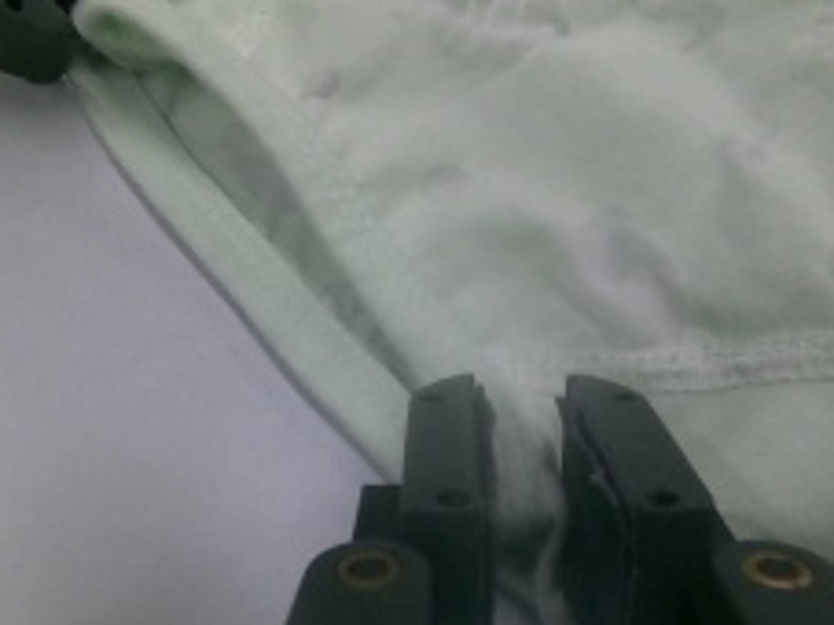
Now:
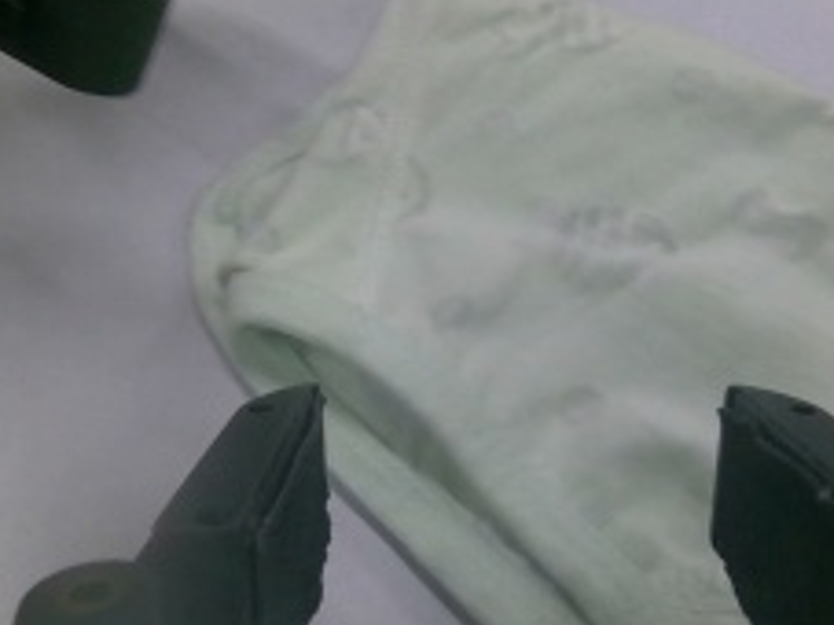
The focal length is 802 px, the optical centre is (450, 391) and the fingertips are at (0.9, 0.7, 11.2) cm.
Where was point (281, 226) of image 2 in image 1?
out of view
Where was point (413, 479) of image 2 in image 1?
[265, 248]
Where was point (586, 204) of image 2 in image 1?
out of view
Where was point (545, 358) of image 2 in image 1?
[414, 133]
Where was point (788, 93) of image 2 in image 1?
out of view
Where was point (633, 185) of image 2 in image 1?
out of view
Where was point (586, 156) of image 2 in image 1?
out of view
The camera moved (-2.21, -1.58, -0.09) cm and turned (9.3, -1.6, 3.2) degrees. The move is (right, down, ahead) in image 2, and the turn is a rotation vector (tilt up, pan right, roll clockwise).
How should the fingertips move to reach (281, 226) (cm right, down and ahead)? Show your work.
Match in image 1: out of view, so can't triangulate
Depth by eye ≈ 17.6 cm
Right of the camera = (x − centre x) × depth ÷ focal length = (281 − 450) × 17.6 ÷ 802 = -3.7 cm
Down from the camera = (y − centre y) × depth ÷ focal length = (226 − 391) × 17.6 ÷ 802 = -3.6 cm
From the fingertips = (right, down, depth) − fingertips = (-3.7, -3.6, 17.6) − (0.9, 0.7, 11.2) = (-4.6, -4.3, 6.4) cm
Between the fingers? no
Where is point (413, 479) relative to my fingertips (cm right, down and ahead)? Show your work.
Match in image 1: (265, 248)
Lens distortion: small
With the camera's turn undone = (265, 248) rotated by (-9.3, 1.6, -3.2) degrees = (287, 390)
Shift in x = 287 − 413 = -126 px
Pixels from centre = 287 − 450 = -163 px
Depth = (focal length × move right − pixels from centre × move ahead) ÷ shift = (802 × (-2.21) − (-163) × (-0.09)) ÷ (-126) = (-1772.42 − 14.67) ÷ (-126) = -1787.09 ÷ (-126) = 14.2 cm
Right of the camera = (x − centre x) × depth ÷ focal length = (413 − 450) × 14.2 ÷ 802 = -0.7 cm
Down from the camera = (y − centre y) × depth ÷ focal length = (479 − 391) × 14.2 ÷ 802 = 1.6 cm
From the fingertips = (right, down, depth) − fingertips = (-0.7, 1.6, 14.2) − (0.9, 0.7, 11.2) = (-1.6, 0.9, 3.0) cm
Between the fingers? no
